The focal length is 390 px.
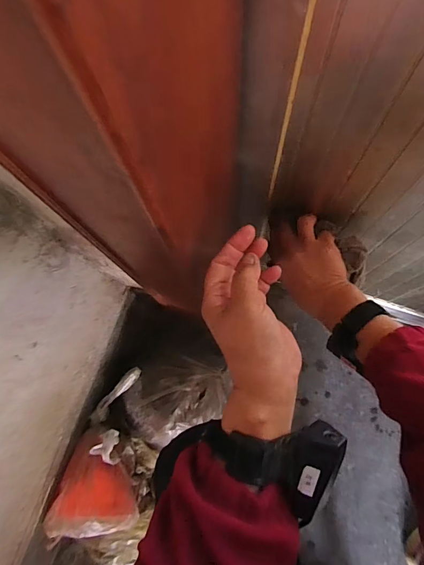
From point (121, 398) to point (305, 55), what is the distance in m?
0.62

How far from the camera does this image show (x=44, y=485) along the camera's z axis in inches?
23.66

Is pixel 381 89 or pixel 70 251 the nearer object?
pixel 381 89

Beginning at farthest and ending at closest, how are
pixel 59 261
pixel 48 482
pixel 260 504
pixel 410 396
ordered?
pixel 48 482
pixel 59 261
pixel 410 396
pixel 260 504

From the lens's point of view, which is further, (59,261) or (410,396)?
(59,261)

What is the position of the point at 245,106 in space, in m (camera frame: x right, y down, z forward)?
(0.031, -0.158, 0.350)

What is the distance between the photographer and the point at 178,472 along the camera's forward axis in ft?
1.05

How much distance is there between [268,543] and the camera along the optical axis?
0.999 ft

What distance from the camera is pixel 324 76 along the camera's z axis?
29.6 cm

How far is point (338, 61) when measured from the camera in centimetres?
27.9

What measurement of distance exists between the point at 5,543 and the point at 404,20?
2.345 feet

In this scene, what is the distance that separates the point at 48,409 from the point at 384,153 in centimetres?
51.5

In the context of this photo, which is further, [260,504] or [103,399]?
[103,399]

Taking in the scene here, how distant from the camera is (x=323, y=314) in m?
0.46

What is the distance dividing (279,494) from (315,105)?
31.9 centimetres

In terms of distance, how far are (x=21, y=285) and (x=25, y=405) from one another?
0.17m

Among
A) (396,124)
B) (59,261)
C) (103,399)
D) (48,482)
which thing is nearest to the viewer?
(396,124)

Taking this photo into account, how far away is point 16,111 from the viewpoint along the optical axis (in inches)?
7.35

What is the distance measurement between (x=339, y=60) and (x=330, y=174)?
0.15 m

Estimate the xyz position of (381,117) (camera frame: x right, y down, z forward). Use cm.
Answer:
(13.8, -13.5, 31.7)

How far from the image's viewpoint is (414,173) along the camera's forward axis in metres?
0.38

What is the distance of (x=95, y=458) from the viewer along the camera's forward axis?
65.3 cm

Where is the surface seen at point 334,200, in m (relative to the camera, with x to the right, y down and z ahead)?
(0.149, -0.099, 0.471)
